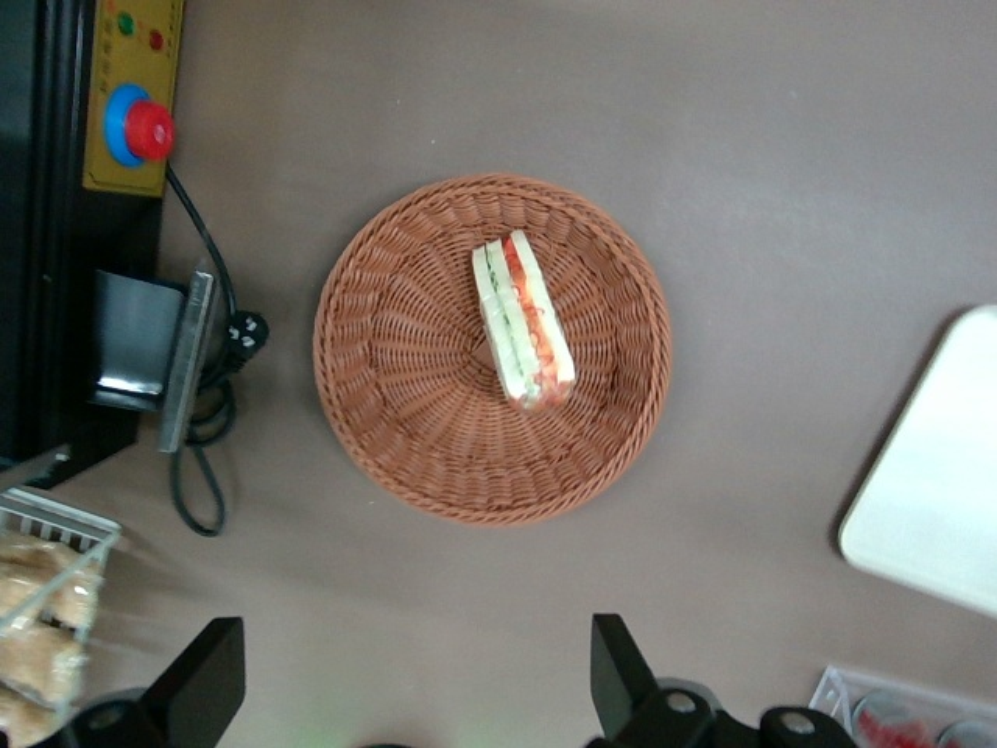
| the basket est. width | 29 centimeters. |
| depth reading for the basket | 54 centimeters. |
